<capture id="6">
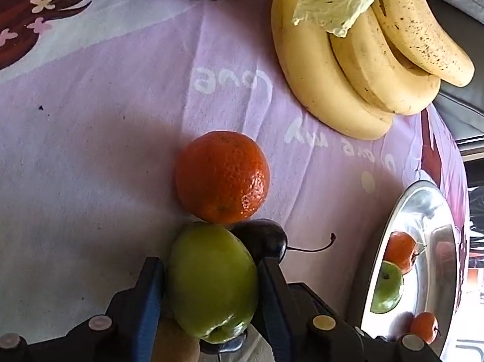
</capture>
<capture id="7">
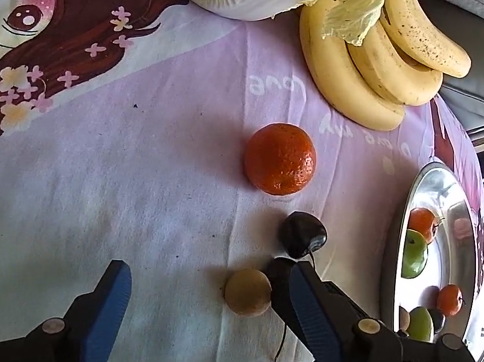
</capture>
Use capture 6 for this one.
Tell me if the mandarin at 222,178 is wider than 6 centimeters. No
